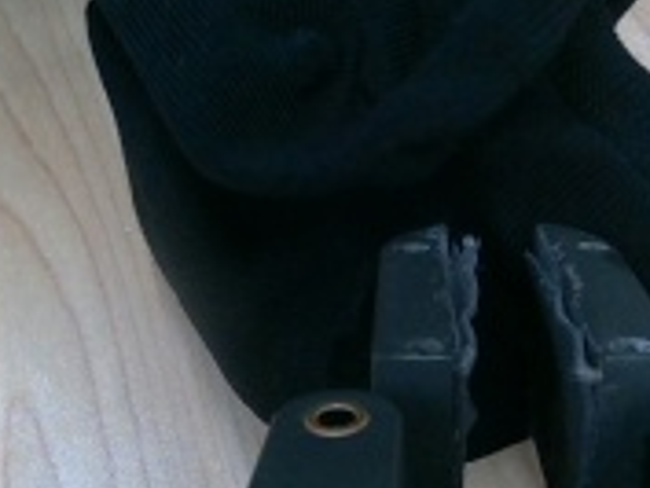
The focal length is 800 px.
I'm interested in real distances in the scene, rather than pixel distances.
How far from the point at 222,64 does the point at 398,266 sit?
2.9cm

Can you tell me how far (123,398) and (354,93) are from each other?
6.8 centimetres

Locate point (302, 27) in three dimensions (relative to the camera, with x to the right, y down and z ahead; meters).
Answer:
(-0.002, -0.025, 0.094)

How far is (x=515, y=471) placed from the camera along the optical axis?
0.356 ft

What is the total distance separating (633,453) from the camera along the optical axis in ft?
0.228

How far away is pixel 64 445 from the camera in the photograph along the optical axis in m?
0.130

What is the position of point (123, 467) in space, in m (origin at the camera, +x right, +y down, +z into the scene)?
(-0.030, 0.034, 0.126)

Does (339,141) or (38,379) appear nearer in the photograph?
(339,141)

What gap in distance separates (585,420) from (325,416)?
23 mm

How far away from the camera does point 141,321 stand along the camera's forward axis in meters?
0.136

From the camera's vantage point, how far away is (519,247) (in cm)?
8.8

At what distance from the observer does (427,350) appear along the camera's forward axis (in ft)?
0.231

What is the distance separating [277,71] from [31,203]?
7.9 centimetres

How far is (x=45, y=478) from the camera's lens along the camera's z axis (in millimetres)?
129

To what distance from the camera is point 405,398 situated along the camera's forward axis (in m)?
0.071

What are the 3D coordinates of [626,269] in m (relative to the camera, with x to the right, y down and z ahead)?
(0.031, 0.003, 0.079)

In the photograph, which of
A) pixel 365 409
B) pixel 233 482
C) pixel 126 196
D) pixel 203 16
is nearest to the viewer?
pixel 365 409

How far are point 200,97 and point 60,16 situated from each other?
96mm

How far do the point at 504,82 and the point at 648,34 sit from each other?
0.228 feet

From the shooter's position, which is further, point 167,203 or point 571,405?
point 167,203

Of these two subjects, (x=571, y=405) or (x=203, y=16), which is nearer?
(x=571, y=405)

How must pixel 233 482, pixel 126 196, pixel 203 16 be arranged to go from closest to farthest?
1. pixel 203 16
2. pixel 233 482
3. pixel 126 196

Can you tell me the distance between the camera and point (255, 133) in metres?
0.088
